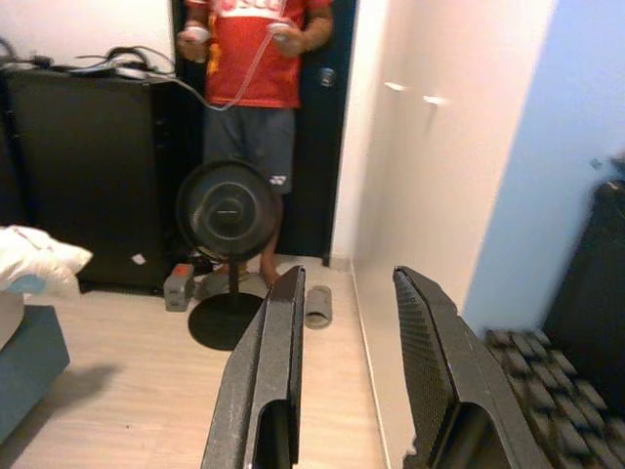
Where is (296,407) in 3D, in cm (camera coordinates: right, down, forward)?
(-0.3, 3.1, 6.9)

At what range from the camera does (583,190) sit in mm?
524

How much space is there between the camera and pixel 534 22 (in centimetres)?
48.0

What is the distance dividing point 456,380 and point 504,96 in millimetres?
563

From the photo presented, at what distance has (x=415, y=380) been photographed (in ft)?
0.291

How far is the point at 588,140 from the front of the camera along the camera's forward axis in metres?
0.495

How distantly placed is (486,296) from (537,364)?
0.110 m

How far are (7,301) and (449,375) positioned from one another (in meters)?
1.112

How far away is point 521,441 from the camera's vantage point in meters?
0.061

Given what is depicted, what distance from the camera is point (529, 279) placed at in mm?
577

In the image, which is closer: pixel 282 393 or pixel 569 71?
pixel 282 393

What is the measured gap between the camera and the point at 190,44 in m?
1.281

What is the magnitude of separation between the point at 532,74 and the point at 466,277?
290mm

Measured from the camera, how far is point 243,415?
65mm

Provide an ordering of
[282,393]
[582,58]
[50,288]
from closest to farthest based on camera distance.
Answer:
[282,393]
[582,58]
[50,288]

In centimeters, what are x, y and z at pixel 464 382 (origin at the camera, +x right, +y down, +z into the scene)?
(2.7, 2.7, 6.9)

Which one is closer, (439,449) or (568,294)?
(439,449)
